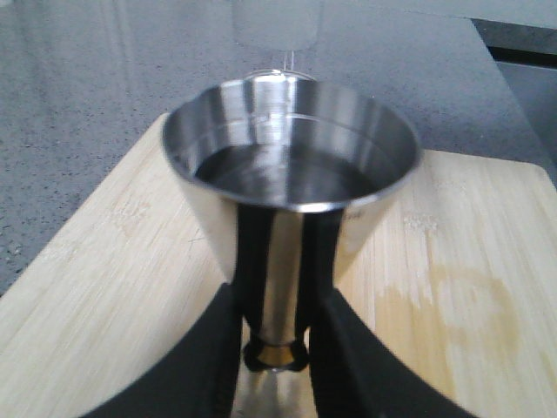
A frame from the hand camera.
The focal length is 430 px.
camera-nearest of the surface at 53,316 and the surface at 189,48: the surface at 53,316
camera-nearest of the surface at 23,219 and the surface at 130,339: the surface at 130,339
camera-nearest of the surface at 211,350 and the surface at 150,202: the surface at 211,350
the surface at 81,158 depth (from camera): 30.5 cm
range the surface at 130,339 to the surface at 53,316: 3.6 cm
